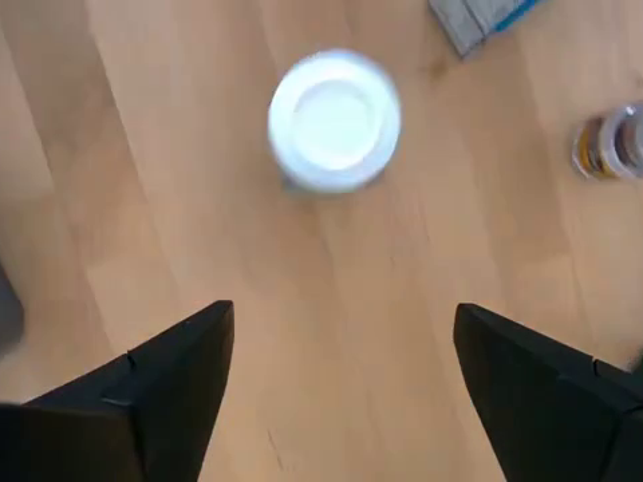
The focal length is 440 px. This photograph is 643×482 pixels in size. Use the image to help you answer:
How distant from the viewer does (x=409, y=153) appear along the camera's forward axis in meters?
0.257

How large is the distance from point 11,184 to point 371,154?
216 mm

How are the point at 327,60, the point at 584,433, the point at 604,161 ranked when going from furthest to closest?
1. the point at 604,161
2. the point at 327,60
3. the point at 584,433

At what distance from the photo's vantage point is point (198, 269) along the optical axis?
251 millimetres

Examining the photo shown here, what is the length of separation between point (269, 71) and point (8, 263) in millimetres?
188

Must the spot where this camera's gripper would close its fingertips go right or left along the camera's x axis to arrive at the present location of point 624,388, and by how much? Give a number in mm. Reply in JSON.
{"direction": "right", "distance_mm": 39}

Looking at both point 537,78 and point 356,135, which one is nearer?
point 356,135

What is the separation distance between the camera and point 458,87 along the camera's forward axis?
257 millimetres

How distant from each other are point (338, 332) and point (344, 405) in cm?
4.5

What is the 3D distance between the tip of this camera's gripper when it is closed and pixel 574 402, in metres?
0.055

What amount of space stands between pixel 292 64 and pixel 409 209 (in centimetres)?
10.8

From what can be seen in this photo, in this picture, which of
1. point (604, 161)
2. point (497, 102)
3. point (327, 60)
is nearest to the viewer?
point (327, 60)

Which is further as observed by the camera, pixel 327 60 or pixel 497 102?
pixel 497 102

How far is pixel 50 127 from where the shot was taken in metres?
0.239

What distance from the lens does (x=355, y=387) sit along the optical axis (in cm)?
26.4

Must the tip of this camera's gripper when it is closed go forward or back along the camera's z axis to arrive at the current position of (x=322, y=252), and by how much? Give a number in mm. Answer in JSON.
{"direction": "forward", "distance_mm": 147}

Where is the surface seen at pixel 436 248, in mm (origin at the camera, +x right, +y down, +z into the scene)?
(68, 4, 262)

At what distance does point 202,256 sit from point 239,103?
0.297ft

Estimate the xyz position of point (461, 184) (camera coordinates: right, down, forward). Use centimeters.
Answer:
(8.3, -3.4, 26.1)

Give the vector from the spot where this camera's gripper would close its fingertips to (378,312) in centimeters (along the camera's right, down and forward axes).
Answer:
(2.9, 2.3, 15.2)

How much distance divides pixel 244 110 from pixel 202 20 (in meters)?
0.055

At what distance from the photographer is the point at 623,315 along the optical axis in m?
0.275

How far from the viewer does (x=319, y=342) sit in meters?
0.260

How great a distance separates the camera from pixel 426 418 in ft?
0.882

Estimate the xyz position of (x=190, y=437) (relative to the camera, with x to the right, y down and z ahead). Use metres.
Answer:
(-0.024, 0.036, 0.078)

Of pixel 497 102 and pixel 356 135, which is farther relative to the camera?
pixel 497 102

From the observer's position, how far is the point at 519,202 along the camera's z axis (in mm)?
265
